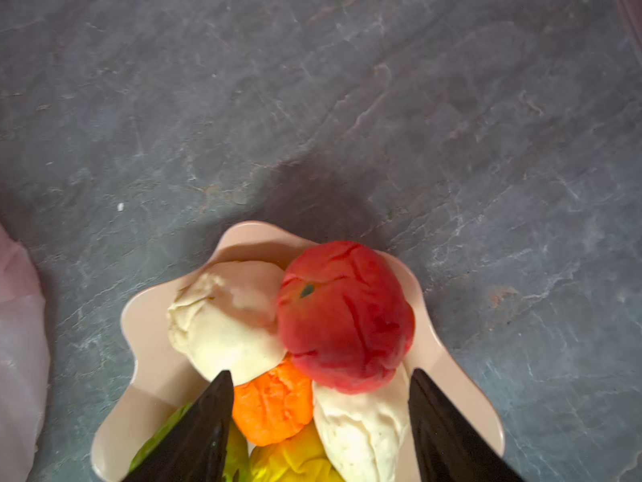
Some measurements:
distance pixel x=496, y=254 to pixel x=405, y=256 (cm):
6.7
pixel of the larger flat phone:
larger flat phone not visible
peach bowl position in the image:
x=145, y=376
